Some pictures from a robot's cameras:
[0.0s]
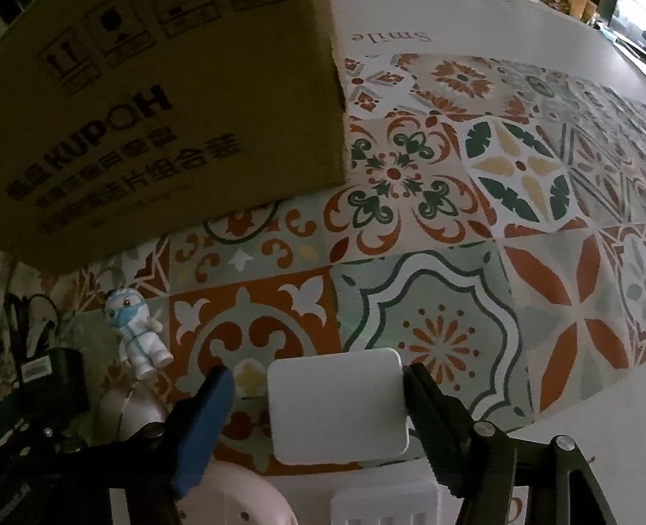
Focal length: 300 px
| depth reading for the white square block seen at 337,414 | 0.104 m |
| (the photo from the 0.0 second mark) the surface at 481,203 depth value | 0.154 m |
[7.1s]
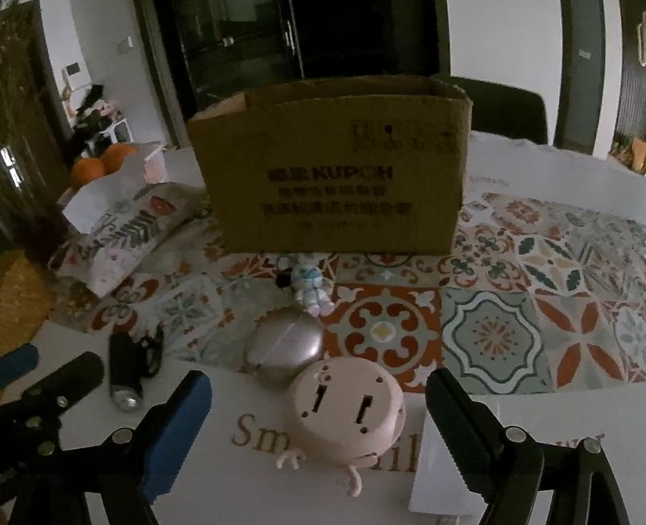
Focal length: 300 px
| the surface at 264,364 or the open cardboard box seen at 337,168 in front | the surface at 264,364 |
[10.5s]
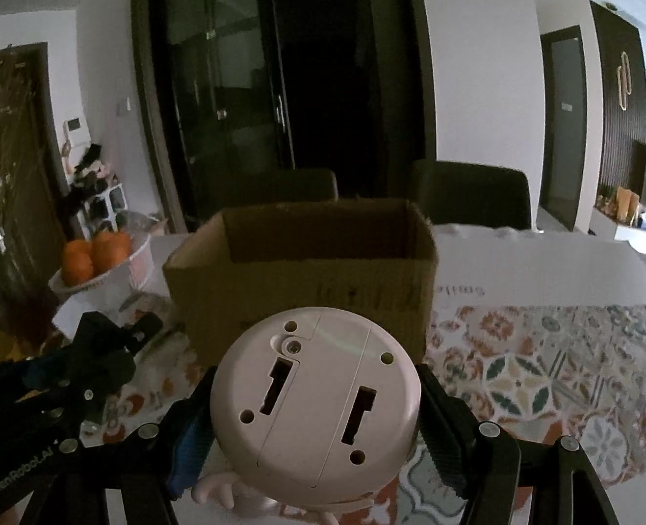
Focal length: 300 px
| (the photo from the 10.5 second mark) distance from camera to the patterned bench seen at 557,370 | 0.260 m |
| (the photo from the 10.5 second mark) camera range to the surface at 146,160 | 1.540 m |
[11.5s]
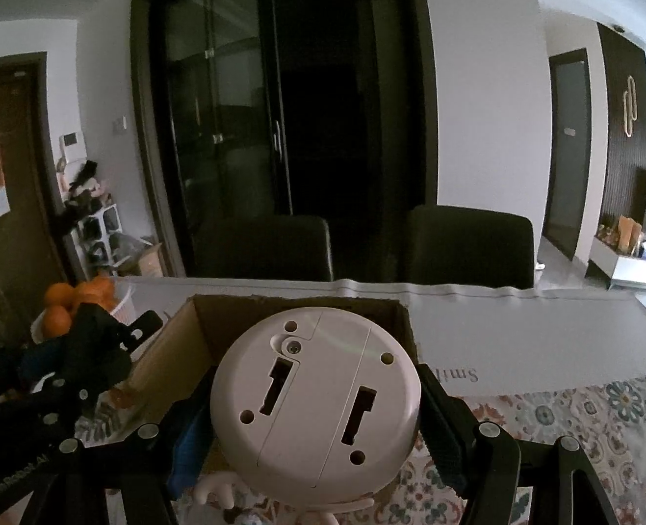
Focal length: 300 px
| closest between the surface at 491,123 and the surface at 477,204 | the surface at 491,123 |
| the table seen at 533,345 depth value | 0.399 m |
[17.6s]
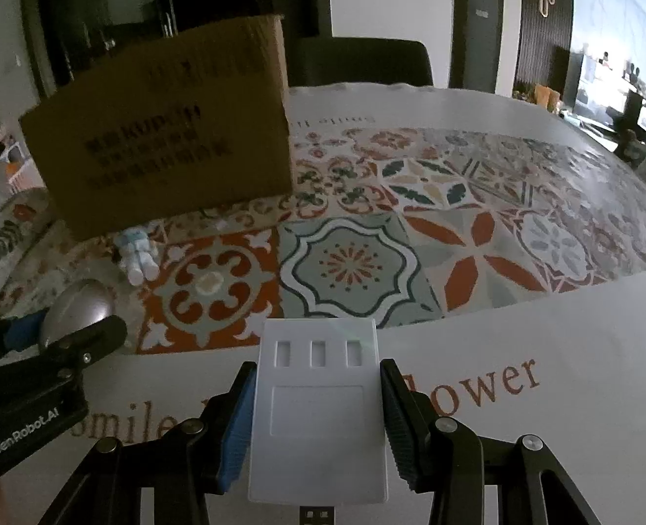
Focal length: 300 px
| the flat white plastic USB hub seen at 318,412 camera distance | 0.095 m |
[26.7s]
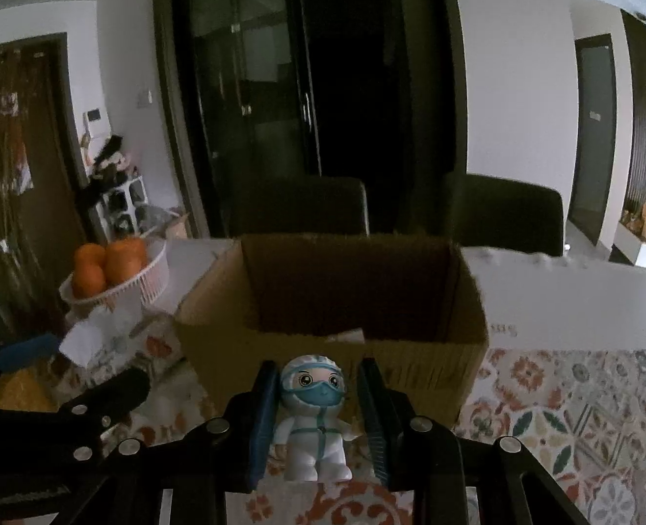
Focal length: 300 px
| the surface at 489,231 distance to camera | 0.699 m |
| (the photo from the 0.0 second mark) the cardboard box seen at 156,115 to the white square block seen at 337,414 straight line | 0.130 m |
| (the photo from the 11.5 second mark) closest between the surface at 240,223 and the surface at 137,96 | the surface at 240,223 |
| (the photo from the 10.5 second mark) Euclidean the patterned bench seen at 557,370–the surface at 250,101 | 1.657 m |
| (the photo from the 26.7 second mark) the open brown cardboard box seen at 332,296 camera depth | 0.341 m |
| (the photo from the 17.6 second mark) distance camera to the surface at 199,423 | 0.069 m |
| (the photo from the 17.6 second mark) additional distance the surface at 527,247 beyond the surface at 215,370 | 0.056 m |
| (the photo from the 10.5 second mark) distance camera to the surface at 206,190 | 1.719 m |
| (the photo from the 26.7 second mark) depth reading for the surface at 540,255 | 0.534 m |
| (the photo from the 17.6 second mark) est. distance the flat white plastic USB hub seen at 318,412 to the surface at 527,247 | 0.204 m |
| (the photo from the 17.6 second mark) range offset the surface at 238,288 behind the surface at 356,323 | 0.064 m |
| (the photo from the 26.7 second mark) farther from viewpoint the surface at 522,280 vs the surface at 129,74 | the surface at 129,74 |
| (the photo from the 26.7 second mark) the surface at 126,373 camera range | 0.108 m |
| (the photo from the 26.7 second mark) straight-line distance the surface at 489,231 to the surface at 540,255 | 0.181 m |
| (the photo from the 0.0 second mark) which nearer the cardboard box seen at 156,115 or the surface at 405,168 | the cardboard box seen at 156,115 |
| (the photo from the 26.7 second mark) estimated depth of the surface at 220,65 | 1.342 m |
